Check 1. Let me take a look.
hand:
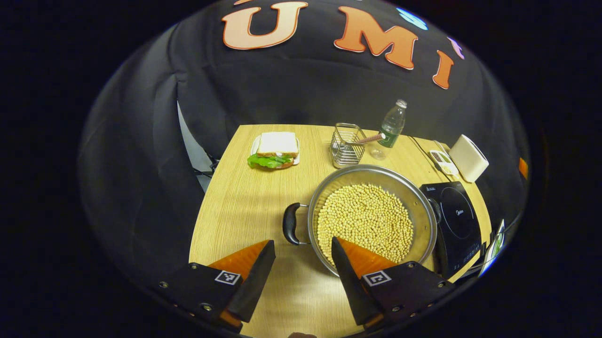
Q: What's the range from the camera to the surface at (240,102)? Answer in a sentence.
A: From the lens, the surface at (240,102) is about 53.9cm away.
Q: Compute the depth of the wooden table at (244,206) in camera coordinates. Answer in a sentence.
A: The range from the camera to the wooden table at (244,206) is 29.2cm.
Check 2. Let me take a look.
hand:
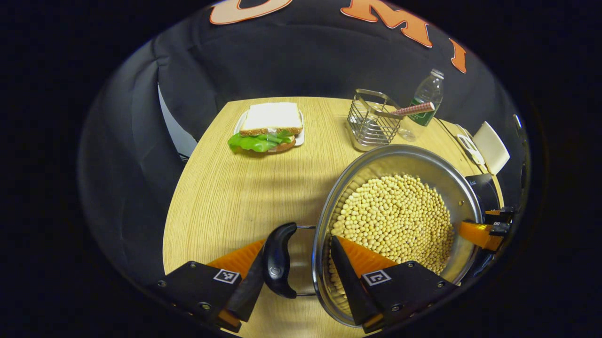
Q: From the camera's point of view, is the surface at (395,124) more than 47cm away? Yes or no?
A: No
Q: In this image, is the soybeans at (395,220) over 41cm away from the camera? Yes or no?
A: No
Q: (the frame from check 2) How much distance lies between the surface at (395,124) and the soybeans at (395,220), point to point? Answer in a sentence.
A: Taking depth into account, the surface at (395,124) and the soybeans at (395,220) are 18.1cm apart.
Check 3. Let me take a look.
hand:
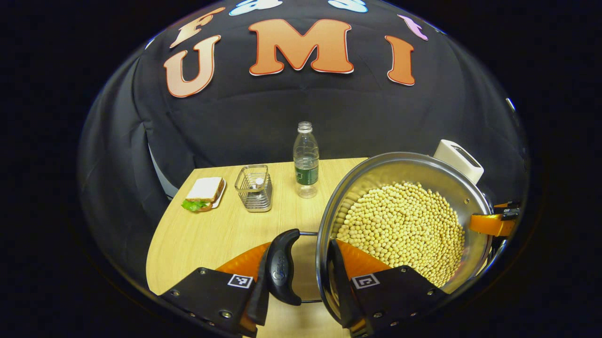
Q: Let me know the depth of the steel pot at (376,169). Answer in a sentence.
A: The distance from the camera to the steel pot at (376,169) comes out to 18.4cm.
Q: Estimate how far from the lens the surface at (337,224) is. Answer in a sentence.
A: The estimated depth of the surface at (337,224) from the camera is 16.3cm.
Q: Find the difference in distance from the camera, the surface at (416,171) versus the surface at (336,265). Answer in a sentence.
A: How much farther the surface at (416,171) is than the surface at (336,265) from the camera: 10.2cm.
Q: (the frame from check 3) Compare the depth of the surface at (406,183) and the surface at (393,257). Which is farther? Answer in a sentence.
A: Looking at the surface at (406,183) and the surface at (393,257), the one further back is the surface at (406,183).
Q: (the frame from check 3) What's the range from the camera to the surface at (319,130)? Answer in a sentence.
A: Looking through the camera, the surface at (319,130) is about 60.5cm away.
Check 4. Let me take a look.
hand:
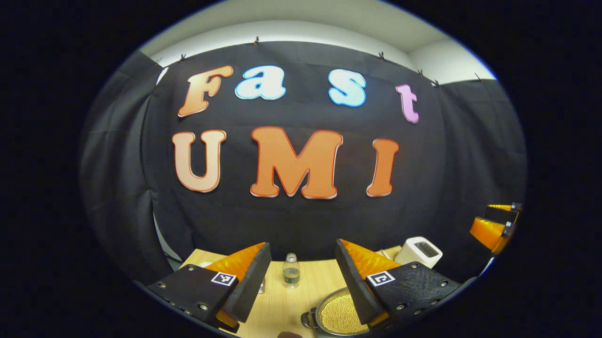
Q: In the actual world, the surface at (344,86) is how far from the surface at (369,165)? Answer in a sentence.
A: A string stretched from the surface at (344,86) to the surface at (369,165) would measure 39.0cm.
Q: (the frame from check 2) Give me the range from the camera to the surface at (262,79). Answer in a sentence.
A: The camera sees the surface at (262,79) at a depth of 39.9cm.
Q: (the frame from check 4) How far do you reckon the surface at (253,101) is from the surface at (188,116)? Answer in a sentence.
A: Between the surface at (253,101) and the surface at (188,116), the distance is 30.0cm.
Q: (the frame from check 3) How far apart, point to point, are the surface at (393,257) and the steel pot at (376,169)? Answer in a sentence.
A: The surface at (393,257) and the steel pot at (376,169) sit about 13.7cm from each other.
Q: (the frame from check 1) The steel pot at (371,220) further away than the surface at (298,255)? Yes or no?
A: Yes
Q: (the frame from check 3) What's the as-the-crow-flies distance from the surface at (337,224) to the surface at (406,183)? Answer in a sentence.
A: The real-world distance between the surface at (337,224) and the surface at (406,183) is approximately 14.5cm.
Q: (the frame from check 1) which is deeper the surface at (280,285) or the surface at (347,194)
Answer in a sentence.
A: As for the surface at (280,285) and the surface at (347,194), the farther away is the surface at (347,194).
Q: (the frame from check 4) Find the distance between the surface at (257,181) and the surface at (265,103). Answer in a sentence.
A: The estimated distance from the surface at (265,103) to the surface at (257,181) is 33.7cm.
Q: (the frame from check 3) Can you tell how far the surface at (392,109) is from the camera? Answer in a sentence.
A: The surface at (392,109) lies at roughly 51.5cm from the camera.
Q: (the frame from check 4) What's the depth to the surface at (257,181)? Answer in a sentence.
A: The distance from the camera to the surface at (257,181) is 55.1cm.
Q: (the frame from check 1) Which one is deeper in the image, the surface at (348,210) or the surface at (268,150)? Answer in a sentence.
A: When the surface at (268,150) and the surface at (348,210) are compared by camera distance, the farther is the surface at (268,150).
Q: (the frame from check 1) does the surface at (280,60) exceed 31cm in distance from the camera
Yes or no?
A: Yes
